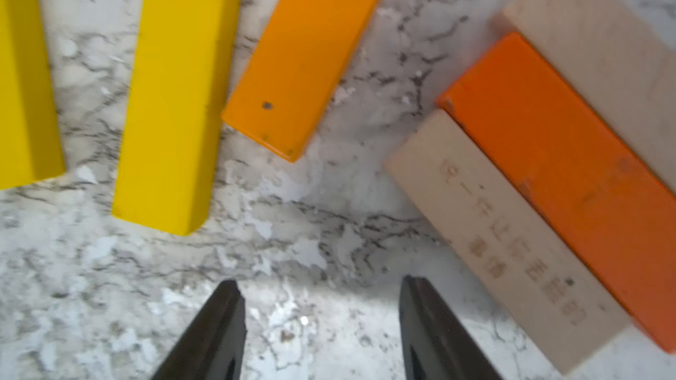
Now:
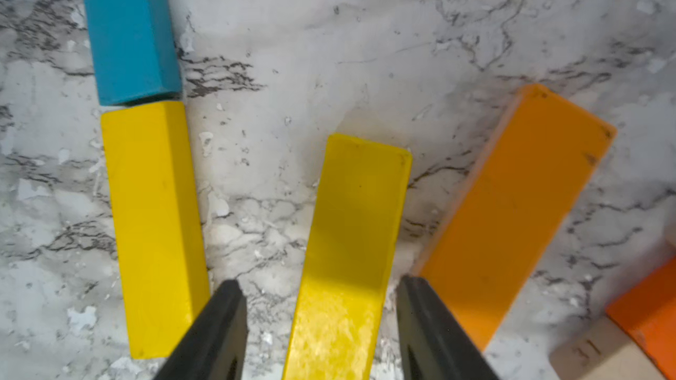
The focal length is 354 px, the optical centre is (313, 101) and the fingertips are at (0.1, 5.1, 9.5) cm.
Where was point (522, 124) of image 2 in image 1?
out of view
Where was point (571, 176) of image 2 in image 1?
out of view
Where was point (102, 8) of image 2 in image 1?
out of view
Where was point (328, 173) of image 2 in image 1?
out of view
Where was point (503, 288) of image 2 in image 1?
[321, 72]
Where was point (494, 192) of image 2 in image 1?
out of view
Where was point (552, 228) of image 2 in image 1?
[367, 5]
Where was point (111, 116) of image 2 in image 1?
out of view
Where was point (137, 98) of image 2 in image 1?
out of view
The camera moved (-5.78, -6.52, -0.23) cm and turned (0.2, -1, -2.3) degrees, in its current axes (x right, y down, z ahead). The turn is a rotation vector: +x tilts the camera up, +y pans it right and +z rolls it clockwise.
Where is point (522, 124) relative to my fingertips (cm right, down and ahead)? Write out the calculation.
In image 1: out of view, so can't triangulate
Depth: about 11.6 cm
Right of the camera = (x - centre x) * depth / focal length = (522 - 313) * 11.6 / 354 = 6.8 cm
Down from the camera = (y - centre y) * depth / focal length = (124 - 101) * 11.6 / 354 = 0.8 cm
Offset = (right, down, depth) - fingertips = (6.8, 0.8, 11.6) - (0.1, 5.1, 9.5) = (6.7, -4.3, 2.1) cm
Would the fingertips close on that exact spot? no
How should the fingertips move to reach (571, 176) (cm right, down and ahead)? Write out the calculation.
In image 1: out of view, so can't triangulate
Depth: about 11.4 cm
Right of the camera = (x - centre x) * depth / focal length = (571 - 313) * 11.4 / 354 = 8.3 cm
Down from the camera = (y - centre y) * depth / focal length = (176 - 101) * 11.4 / 354 = 2.4 cm
Offset = (right, down, depth) - fingertips = (8.3, 2.4, 11.4) - (0.1, 5.1, 9.5) = (8.2, -2.7, 1.9) cm
Would the fingertips close on that exact spot? no
